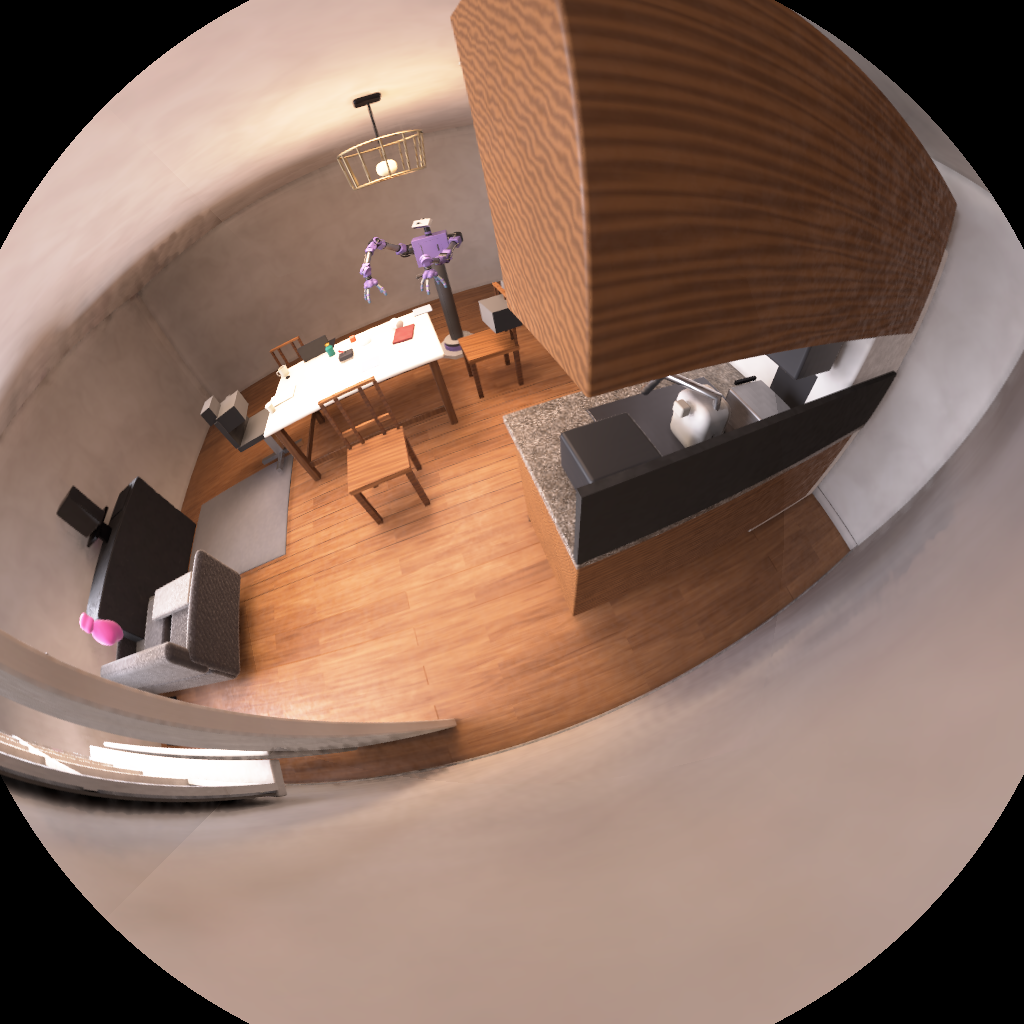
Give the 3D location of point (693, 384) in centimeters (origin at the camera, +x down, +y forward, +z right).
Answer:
(-49.4, 115.5, 70.3)

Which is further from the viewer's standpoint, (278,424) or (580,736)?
(278,424)

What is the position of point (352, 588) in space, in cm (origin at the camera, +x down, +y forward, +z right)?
(55.0, 227.2, -114.6)

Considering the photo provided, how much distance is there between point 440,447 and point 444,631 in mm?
1540

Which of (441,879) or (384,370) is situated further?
(384,370)

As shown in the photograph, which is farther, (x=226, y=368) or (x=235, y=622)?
(x=226, y=368)

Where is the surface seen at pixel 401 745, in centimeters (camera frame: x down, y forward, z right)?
(139.4, 167.3, -66.0)

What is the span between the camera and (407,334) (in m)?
2.566

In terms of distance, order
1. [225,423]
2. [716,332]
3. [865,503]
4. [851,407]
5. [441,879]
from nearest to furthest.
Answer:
1. [441,879]
2. [716,332]
3. [851,407]
4. [865,503]
5. [225,423]

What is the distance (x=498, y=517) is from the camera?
241.9cm

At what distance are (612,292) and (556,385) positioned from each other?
2807mm

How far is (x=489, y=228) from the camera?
3972mm

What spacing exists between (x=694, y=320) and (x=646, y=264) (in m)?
0.175

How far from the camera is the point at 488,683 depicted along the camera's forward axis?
1837 mm

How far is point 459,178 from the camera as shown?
318.2 centimetres

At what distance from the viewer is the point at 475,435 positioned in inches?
113.25

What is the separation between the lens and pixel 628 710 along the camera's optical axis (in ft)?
4.337

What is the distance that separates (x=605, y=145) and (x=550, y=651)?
2078 millimetres

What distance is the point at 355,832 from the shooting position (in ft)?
1.341

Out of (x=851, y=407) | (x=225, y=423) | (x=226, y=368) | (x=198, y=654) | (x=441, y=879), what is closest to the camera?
(x=441, y=879)

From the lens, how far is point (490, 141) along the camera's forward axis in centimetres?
40.2

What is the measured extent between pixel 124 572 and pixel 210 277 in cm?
416.0

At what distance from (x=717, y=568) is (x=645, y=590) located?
21.14 inches
